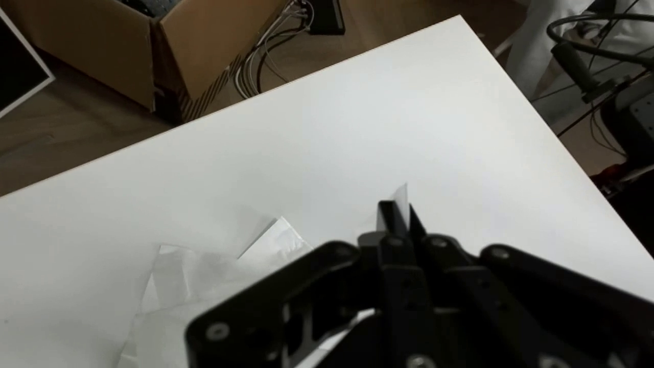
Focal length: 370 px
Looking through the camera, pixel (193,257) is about 14 in away.
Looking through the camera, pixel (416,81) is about 19 in away.
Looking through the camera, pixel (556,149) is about 20 in away.
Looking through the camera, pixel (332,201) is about 16 in away.
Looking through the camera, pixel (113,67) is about 35 in away.
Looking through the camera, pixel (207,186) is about 15 in away.
